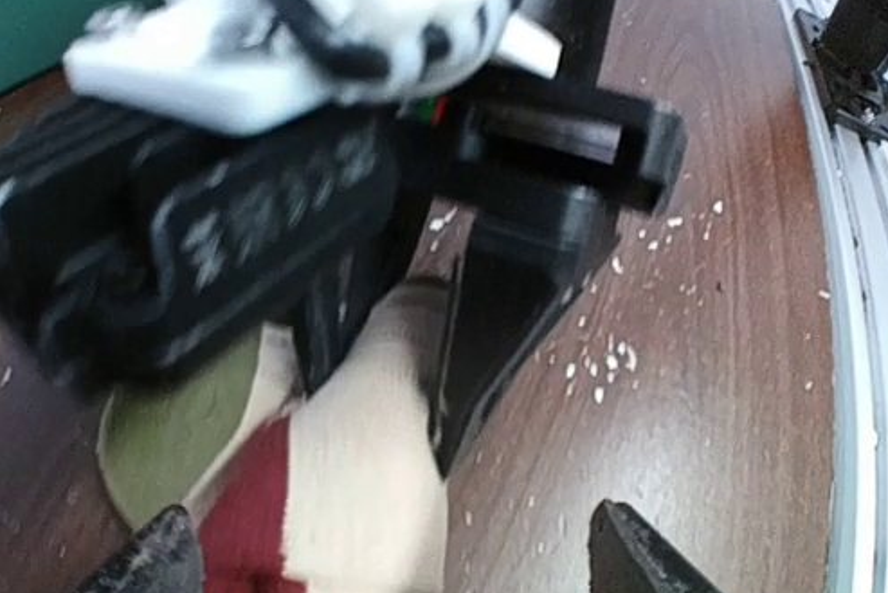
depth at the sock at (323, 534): 11.5 centimetres
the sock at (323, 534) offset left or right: left 1.5 centimetres
